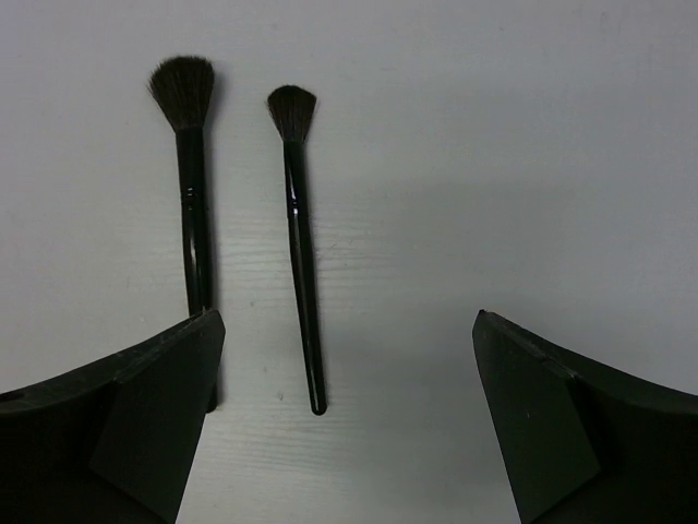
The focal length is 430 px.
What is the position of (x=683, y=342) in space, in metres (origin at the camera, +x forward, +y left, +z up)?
(0.216, -0.172, -0.042)

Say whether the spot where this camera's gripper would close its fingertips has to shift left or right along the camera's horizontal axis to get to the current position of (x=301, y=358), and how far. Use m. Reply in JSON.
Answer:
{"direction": "left", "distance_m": 0.023}

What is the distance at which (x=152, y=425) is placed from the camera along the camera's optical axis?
9.7 cm

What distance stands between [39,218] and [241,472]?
0.590 ft

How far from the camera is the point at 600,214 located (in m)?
0.223

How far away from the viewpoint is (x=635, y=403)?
2.64 inches

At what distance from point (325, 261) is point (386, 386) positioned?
0.073 meters

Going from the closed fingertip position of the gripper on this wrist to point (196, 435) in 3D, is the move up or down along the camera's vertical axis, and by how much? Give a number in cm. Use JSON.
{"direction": "down", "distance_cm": 3.0}

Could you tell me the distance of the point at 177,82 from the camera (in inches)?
9.05

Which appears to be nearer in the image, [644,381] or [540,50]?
[644,381]

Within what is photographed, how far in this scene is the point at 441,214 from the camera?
228 millimetres

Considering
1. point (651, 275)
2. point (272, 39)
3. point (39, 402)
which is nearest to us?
point (39, 402)

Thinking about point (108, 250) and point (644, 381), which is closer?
point (644, 381)

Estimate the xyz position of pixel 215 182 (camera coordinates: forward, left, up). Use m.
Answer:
(0.236, 0.071, 0.043)

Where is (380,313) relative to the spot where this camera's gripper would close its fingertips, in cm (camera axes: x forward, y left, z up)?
(7.7, -1.8, -0.7)

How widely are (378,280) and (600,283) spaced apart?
114mm

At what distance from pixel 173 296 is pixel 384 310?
4.48 inches

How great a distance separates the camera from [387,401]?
222 mm

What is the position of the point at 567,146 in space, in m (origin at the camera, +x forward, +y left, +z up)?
(0.227, -0.118, 0.060)

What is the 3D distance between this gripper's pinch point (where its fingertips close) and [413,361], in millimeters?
88

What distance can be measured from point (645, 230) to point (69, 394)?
0.254 meters

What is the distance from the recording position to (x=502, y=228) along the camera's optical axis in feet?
0.739

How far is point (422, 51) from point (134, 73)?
0.537ft

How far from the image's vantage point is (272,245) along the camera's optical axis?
231mm

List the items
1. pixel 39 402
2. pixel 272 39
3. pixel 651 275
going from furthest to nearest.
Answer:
1. pixel 272 39
2. pixel 651 275
3. pixel 39 402

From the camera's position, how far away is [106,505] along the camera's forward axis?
8.1 centimetres

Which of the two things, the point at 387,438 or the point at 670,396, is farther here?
the point at 387,438
